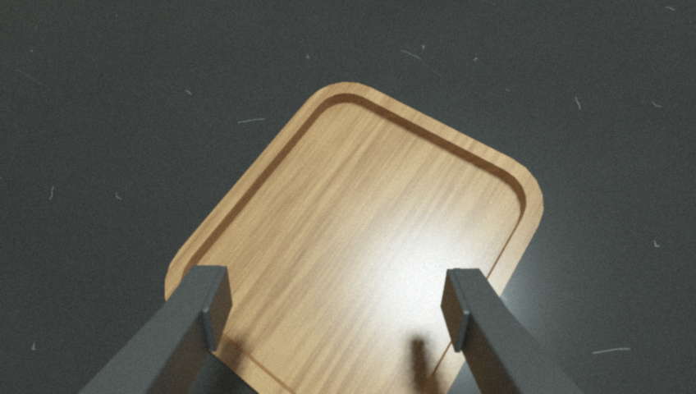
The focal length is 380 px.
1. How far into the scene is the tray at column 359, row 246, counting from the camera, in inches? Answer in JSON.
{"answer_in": 7.3}
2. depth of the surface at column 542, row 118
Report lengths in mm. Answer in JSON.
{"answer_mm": 207}
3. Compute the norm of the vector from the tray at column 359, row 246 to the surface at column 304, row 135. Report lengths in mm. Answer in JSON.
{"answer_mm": 70}
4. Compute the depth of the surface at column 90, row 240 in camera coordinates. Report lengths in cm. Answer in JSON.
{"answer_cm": 20.0}
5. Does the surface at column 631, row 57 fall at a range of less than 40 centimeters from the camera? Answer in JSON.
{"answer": true}
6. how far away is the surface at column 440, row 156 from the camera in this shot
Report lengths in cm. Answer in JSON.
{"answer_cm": 20.0}
